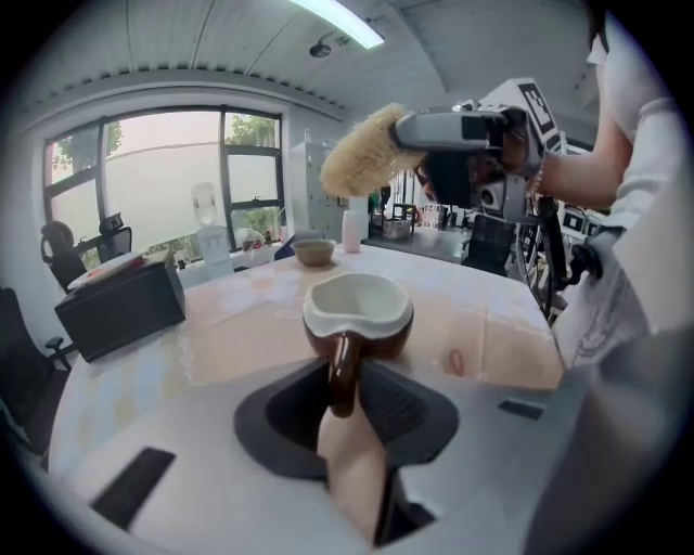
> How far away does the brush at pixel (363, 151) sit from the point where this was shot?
~10.3 centimeters.
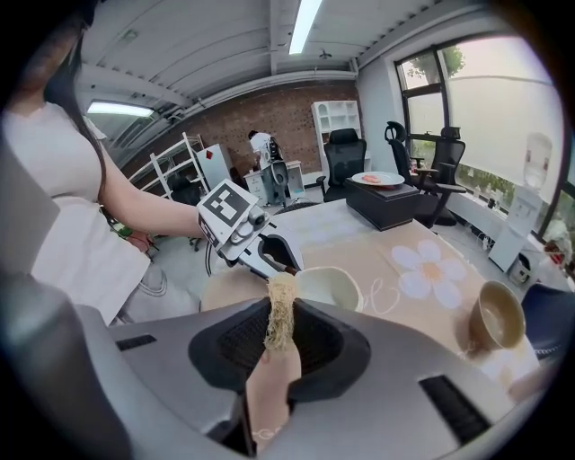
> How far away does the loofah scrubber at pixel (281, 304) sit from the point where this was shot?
~9.9 centimeters.
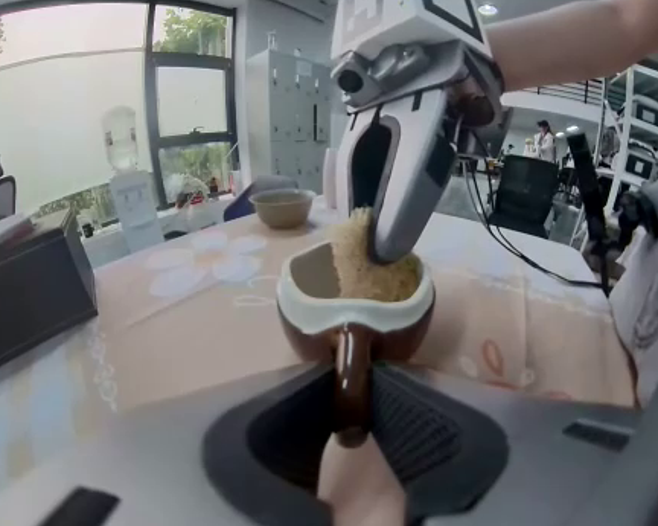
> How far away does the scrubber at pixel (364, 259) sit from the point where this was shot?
~13.0 centimeters.
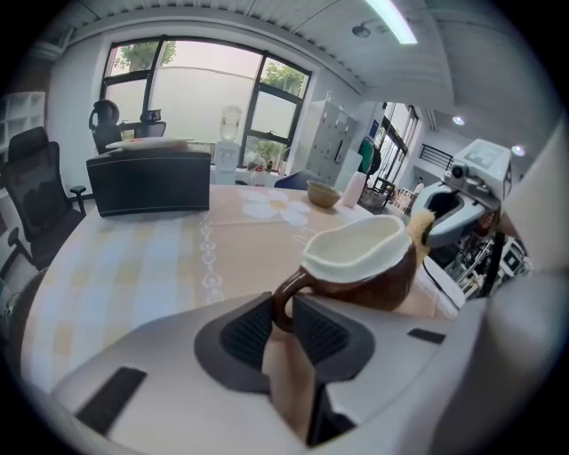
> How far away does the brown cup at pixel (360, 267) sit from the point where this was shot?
~8.8 centimeters.
